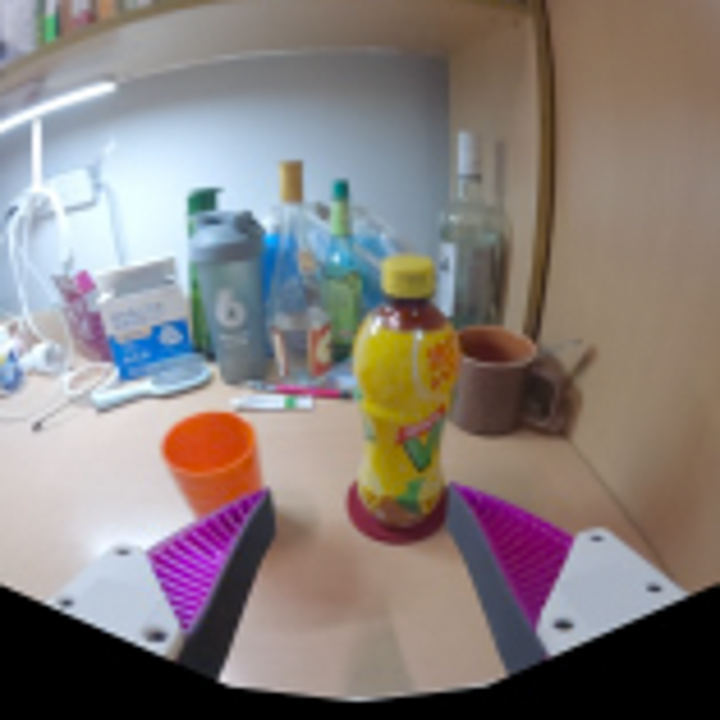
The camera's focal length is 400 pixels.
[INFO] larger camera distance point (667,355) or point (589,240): point (589,240)
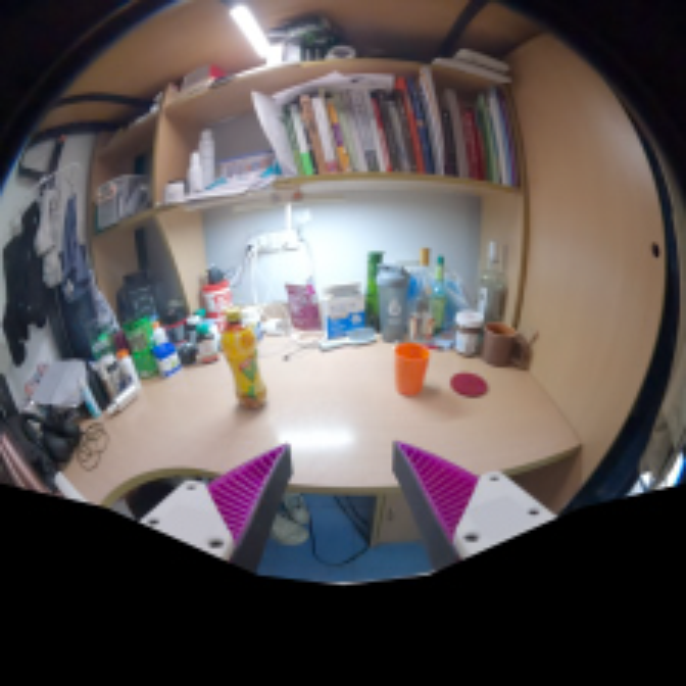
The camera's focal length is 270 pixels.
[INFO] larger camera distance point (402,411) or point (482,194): point (482,194)
